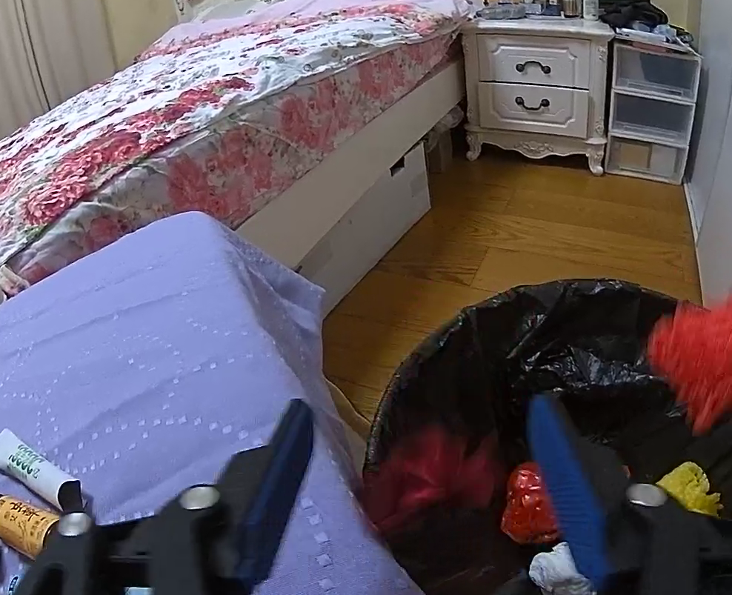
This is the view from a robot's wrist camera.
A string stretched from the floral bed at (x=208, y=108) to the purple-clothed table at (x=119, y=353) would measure 0.594 m.
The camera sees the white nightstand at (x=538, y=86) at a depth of 1.392 m.
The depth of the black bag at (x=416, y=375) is 0.280 m.
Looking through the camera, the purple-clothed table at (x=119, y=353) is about 0.226 m away.
